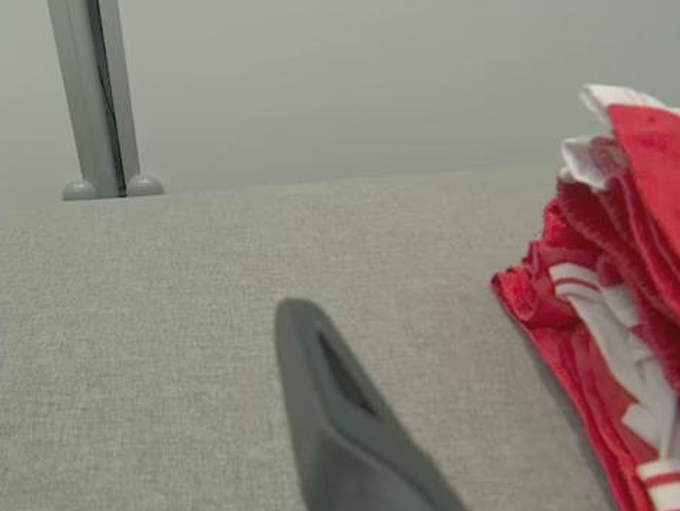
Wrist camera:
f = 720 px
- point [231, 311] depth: 32.4 cm
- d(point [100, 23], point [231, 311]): 46.0 cm
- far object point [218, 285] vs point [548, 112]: point [548, 112]
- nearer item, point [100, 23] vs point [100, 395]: point [100, 395]
